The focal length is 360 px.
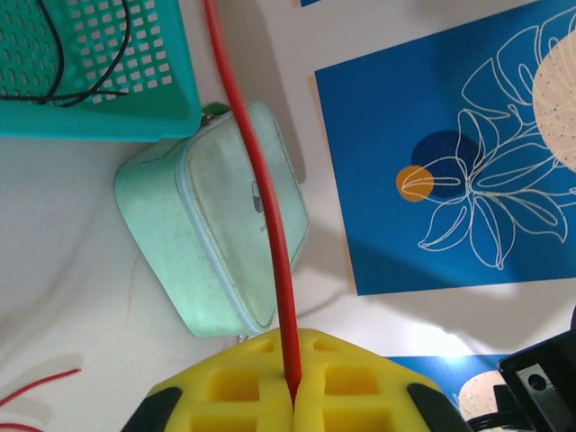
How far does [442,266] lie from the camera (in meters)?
0.605

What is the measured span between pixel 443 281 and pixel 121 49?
57.4cm

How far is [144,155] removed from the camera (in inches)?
13.49

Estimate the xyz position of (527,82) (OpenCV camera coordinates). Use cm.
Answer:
(35.7, -19.9, 52.3)

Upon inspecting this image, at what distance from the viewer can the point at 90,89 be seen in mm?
310

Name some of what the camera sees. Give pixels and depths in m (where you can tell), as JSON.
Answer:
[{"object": "mint case", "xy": [180, 243], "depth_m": 0.328}, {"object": "red cable", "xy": [268, 216]}]

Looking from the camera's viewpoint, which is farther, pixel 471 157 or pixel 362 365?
pixel 471 157

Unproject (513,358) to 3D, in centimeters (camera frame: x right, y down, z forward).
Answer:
(9.1, 5.8, 14.2)

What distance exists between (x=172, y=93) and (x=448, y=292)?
1.773 ft

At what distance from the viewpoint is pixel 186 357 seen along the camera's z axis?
39.4 centimetres

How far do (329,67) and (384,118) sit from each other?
0.131 metres

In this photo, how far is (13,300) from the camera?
0.245 metres

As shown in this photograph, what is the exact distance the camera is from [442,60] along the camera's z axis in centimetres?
55.6

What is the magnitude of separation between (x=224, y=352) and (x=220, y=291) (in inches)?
10.84

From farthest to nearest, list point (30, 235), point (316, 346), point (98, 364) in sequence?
point (98, 364)
point (30, 235)
point (316, 346)

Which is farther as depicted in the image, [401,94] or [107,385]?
[401,94]

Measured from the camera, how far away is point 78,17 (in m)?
0.306

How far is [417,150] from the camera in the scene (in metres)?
0.591
